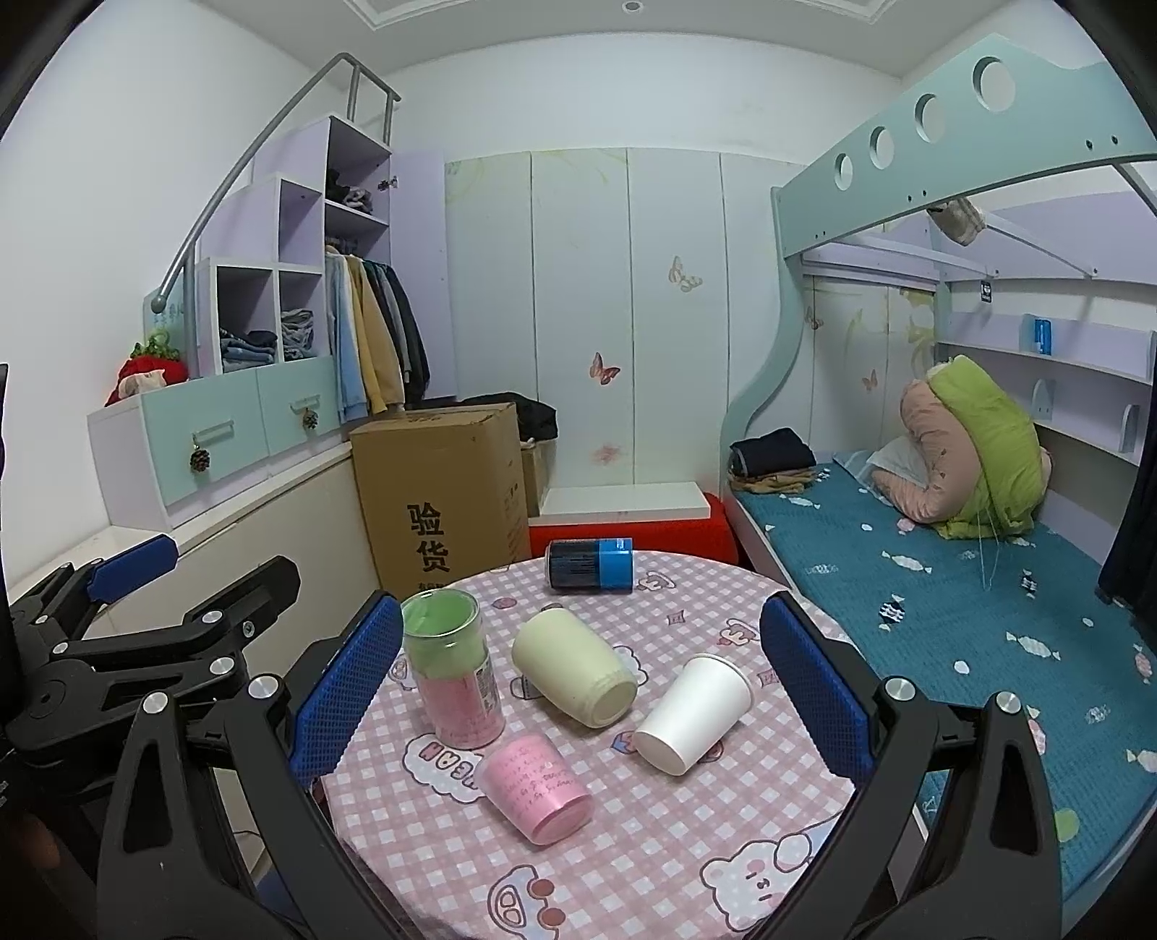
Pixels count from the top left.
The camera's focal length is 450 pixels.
Question: Camera-wise, the cardboard box or the white paper cup located at (695, 713), which is closer?
Answer: The white paper cup.

Question: distance from camera to the pink cup located at (537, 789)? I need it in cm.
Answer: Approx. 23.9 cm.

Question: Camera-to-cream cup located at (575, 666) range? I need it in cm.
Answer: Approx. 35.3 cm.

Question: Ignore everything else; how wide is the blue-black can? I need it in cm.
Answer: Approx. 6.9 cm.

